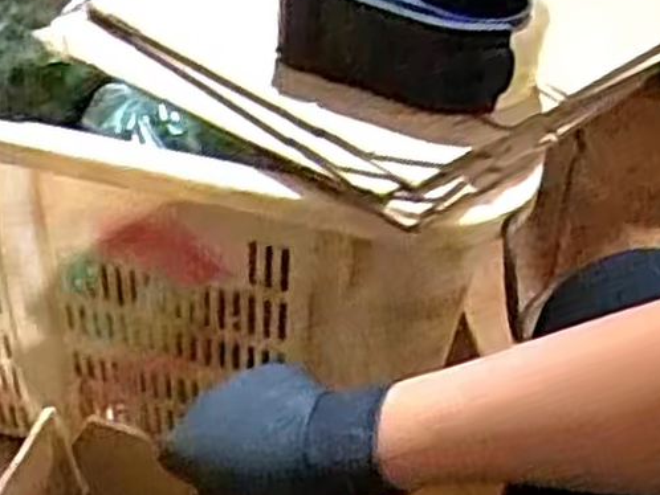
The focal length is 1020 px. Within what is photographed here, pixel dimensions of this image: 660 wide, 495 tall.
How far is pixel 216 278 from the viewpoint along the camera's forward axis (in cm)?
69.1

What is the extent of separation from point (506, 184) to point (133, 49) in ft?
0.928

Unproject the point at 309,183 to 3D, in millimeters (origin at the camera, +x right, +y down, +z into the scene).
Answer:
(-12, -37, 594)

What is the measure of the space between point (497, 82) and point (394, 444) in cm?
28.0

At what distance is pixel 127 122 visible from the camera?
932 mm

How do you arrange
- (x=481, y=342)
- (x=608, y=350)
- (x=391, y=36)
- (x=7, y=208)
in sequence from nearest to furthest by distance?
(x=608, y=350) → (x=391, y=36) → (x=7, y=208) → (x=481, y=342)

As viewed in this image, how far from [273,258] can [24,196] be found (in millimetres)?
177

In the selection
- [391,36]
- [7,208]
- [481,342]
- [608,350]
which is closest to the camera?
[608,350]

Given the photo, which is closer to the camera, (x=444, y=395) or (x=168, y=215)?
(x=444, y=395)

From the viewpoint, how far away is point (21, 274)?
29.29 inches

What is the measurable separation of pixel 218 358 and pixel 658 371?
0.406 meters

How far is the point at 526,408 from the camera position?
408 mm

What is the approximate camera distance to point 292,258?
2.194ft

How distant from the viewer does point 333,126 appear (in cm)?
61.7

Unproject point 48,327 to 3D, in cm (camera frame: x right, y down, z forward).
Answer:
(-21.8, 6.2, 77.3)

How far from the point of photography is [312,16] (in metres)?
0.626

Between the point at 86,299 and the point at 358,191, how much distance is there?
25.8 centimetres

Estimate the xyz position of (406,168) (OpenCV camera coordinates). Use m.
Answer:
(0.043, -0.045, 0.588)

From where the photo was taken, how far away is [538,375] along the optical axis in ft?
1.356

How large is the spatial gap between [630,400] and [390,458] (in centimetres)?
9.7

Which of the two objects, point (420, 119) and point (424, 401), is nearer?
point (424, 401)

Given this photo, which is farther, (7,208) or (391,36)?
(7,208)

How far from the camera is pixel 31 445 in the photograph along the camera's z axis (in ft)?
1.595
